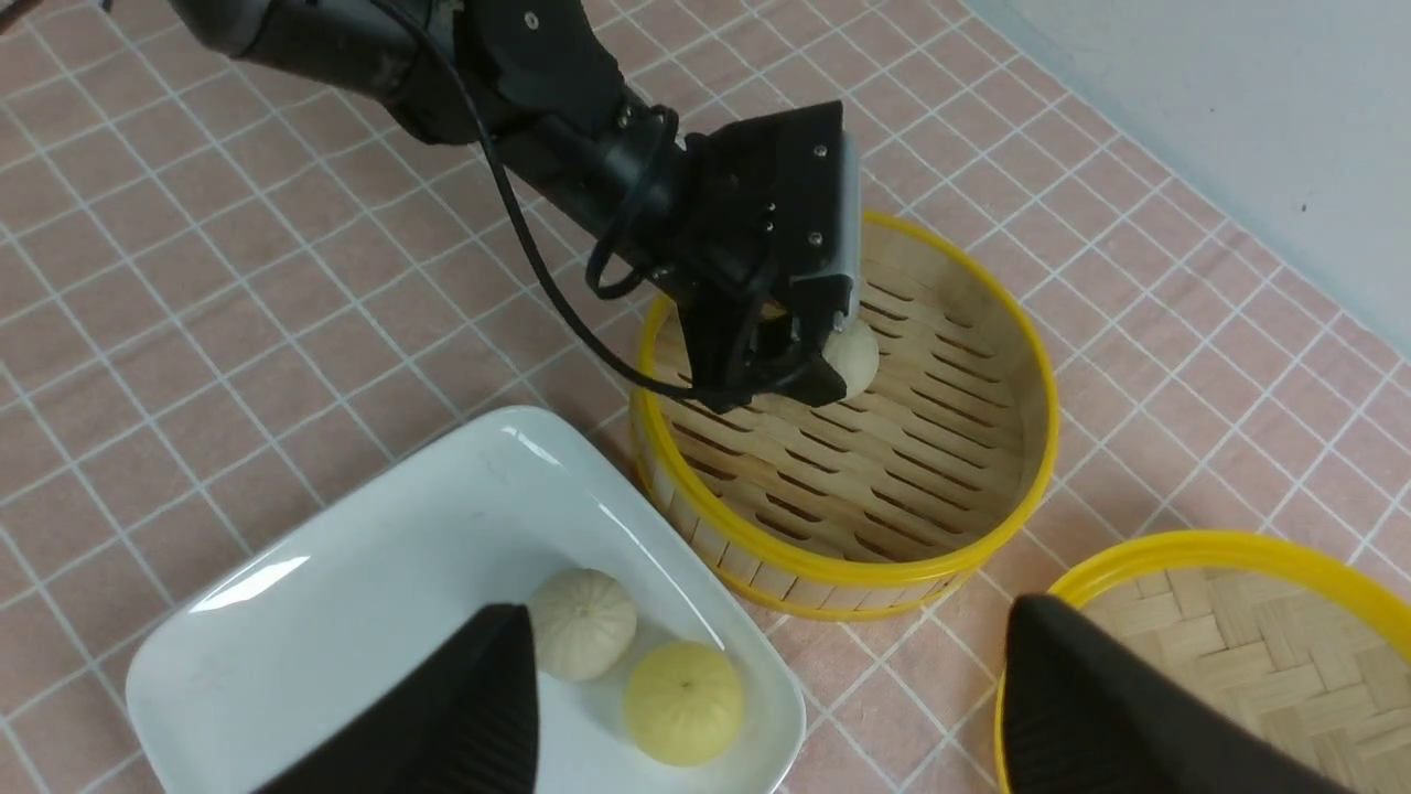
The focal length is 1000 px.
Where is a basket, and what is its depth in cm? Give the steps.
Pixel: (844, 503)
Edge pixels: (703, 559), (1022, 314)
Size in pixels = √((1022 - 703)² + (559 - 314)²) = 402 px
Physical size ≈ 22.7 cm
Depth = focal length · physical size / size in pixels = 1000 · 22.7 / 402 = 56.5 cm
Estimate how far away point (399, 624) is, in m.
0.49
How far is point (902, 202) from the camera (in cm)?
67.6
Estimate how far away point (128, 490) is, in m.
0.51
